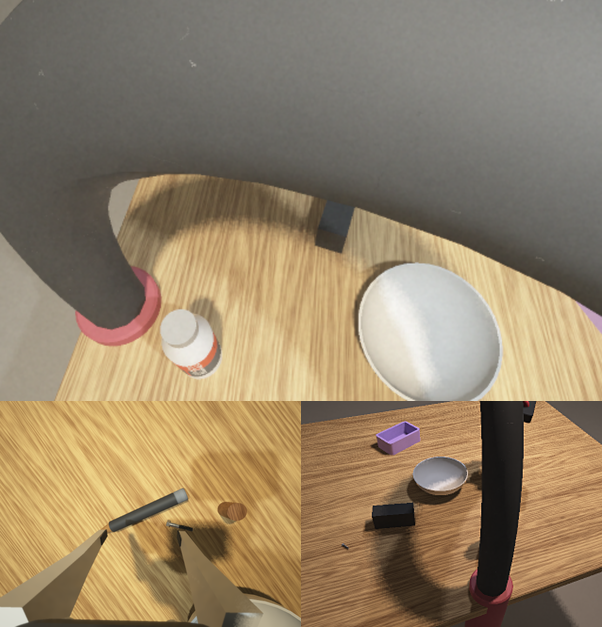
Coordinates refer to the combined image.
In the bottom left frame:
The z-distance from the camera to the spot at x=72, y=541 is 0.24 m.
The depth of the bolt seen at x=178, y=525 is 0.20 m.
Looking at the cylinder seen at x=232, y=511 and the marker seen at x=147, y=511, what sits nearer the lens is the cylinder.
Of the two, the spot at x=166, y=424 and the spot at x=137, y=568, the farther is the spot at x=137, y=568.
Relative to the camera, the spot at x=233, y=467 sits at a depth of 0.18 m.
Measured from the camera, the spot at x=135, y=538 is 0.22 m away.
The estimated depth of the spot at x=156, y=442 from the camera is 0.20 m.
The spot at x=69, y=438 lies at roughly 0.22 m from the camera.
